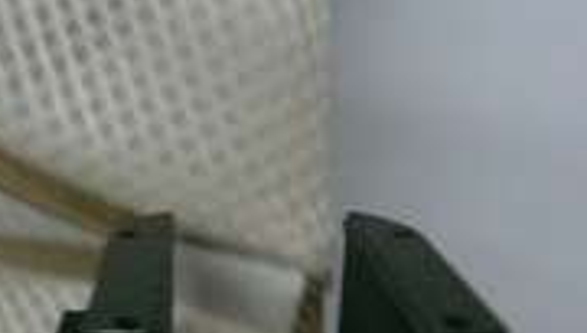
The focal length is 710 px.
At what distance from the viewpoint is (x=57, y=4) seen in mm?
97

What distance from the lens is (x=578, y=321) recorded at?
0.143 m

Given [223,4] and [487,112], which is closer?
[223,4]

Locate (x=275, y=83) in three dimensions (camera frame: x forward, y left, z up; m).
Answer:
(0.110, 0.003, 0.012)

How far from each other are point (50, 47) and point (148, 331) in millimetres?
47

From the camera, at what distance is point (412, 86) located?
177 mm

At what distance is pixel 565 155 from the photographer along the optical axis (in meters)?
0.167

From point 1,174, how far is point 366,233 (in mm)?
54

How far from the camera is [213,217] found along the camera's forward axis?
10.6cm

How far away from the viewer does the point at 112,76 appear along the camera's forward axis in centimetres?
10.1

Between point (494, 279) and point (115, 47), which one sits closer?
point (115, 47)

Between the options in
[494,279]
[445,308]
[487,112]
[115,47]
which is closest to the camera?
[445,308]

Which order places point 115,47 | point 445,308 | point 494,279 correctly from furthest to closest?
1. point 494,279
2. point 115,47
3. point 445,308

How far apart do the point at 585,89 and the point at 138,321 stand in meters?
0.139

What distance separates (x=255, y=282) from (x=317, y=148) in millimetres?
25

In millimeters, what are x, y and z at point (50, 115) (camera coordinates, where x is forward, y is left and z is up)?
(99, 35, 7)

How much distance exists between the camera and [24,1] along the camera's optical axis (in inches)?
3.78

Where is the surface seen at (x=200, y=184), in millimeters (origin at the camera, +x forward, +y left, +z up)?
(106, 14, -3)

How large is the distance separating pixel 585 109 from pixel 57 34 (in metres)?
0.126

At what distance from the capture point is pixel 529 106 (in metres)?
0.175

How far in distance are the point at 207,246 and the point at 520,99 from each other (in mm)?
97

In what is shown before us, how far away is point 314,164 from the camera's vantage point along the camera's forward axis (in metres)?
0.116
